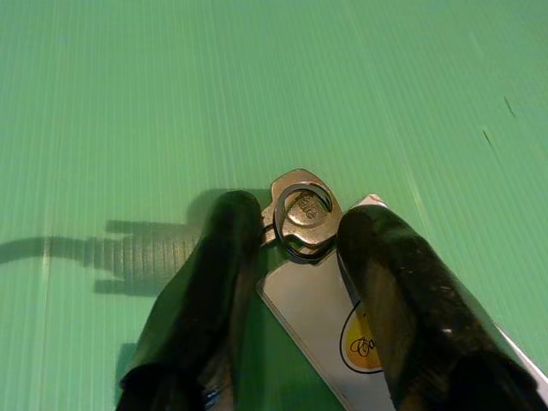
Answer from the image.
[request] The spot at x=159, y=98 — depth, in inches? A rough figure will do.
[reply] approximately 5 inches
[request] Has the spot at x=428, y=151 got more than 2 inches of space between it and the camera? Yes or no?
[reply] yes
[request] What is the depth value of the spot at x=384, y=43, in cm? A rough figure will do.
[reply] approximately 14 centimeters
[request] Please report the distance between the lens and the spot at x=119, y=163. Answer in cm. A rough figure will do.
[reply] approximately 11 centimeters
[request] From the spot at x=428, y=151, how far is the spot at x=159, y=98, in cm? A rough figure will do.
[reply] approximately 10 centimeters
